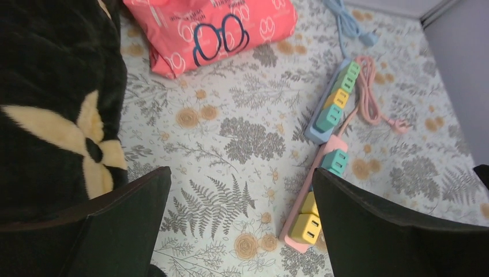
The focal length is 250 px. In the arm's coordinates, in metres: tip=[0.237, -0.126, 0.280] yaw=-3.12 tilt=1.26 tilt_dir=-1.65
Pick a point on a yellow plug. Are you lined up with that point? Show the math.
Yellow plug: at (306, 229)
Spot straight below the gripper: (192, 213)
Gap right in the picture: about 0.161 m
Gap up in the picture: about -0.024 m
Picture right, in the arm's axes = (cos(yaw), sin(yaw)) = (cos(-3.12), sin(-3.12)) = (-1.000, -0.022)
Picture up, in the arm's axes = (-sin(yaw), cos(yaw)) = (0.022, -1.000)
Move = gap right * picture right + gap up * picture up = 0.161 * (-1.000, -0.022) + (-0.024) * (0.022, -1.000) = (-0.162, 0.020) m
Goal = tip + move = (0.237, -0.126) + (-0.162, 0.020) = (0.075, -0.106) m
Length of the move = sqrt((-0.162)^2 + 0.020^2) = 0.163 m
Lined up (within 0.02 m)? 0.163 >= 0.02, so no
